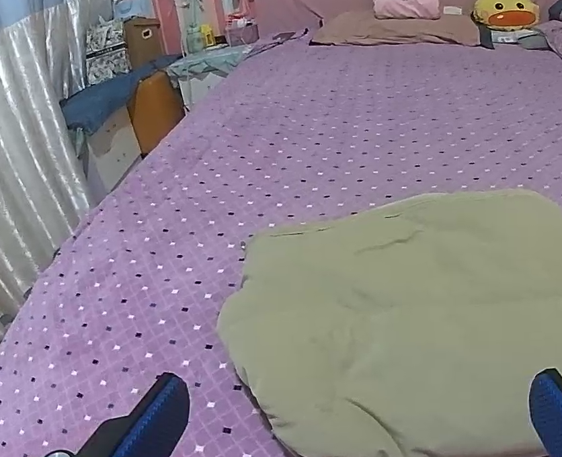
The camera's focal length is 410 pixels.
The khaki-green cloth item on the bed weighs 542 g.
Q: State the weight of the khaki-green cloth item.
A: 542 g
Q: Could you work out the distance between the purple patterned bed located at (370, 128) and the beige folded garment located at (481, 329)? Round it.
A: 64 cm
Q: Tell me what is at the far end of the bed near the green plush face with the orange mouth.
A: The plush face is yellow, not green; pillows are near it.
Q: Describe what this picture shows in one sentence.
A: A khaki-green piece of fabric lies on a large bed with a purple patterned cover, with blue and black gripper fingers visible at the bottom edge.
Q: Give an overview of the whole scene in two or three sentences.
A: The view looks across a bed with a purple cover dotted with small dark and white diamonds, and a khaki-green cloth item is laid out on it. At the far end are pillows and a yellow plush face with an orange mouth. On the left are a shiny light-coloured curtain and some furniture with various items on it.
